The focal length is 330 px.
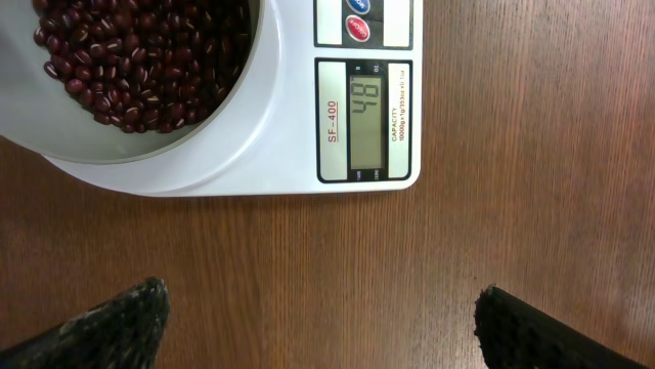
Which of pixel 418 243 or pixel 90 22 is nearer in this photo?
pixel 90 22

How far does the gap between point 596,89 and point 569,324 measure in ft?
0.533

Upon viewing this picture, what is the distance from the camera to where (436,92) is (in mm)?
208

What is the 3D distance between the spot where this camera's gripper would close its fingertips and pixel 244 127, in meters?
0.104

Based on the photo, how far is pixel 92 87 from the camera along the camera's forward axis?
0.151 meters

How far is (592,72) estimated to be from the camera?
0.699 feet

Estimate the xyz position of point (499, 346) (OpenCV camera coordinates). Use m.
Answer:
(0.045, 0.042, 0.086)

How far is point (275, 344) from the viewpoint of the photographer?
0.734 feet

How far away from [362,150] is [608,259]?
0.194 m

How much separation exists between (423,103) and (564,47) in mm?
98

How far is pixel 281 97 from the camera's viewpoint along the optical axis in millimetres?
180

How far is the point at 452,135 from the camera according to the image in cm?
21.2

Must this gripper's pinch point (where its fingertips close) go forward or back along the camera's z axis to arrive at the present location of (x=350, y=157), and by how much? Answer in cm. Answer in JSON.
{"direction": "forward", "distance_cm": 9.5}

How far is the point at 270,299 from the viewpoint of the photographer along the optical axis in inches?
8.65

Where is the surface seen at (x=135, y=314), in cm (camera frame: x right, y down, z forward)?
(-4.6, 3.1, 7.9)

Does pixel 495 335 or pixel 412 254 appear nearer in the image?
pixel 495 335

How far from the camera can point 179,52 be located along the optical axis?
15.1cm

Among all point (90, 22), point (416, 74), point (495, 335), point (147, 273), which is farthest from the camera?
point (147, 273)

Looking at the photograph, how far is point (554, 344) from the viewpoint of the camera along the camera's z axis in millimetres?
67

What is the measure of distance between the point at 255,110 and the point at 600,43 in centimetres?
22.2

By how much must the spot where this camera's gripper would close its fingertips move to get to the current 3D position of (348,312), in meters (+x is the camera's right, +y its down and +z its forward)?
(0.015, 0.051, 0.128)

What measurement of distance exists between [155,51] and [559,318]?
30.0cm

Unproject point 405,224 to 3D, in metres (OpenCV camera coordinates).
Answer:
(0.051, 0.026, 0.218)

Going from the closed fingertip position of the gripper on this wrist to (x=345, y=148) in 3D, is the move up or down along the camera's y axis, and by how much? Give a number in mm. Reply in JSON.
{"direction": "up", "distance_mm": 55}

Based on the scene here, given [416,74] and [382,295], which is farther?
[382,295]

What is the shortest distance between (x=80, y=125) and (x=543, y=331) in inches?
7.19

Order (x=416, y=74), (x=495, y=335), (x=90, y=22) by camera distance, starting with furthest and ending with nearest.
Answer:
1. (x=416, y=74)
2. (x=90, y=22)
3. (x=495, y=335)
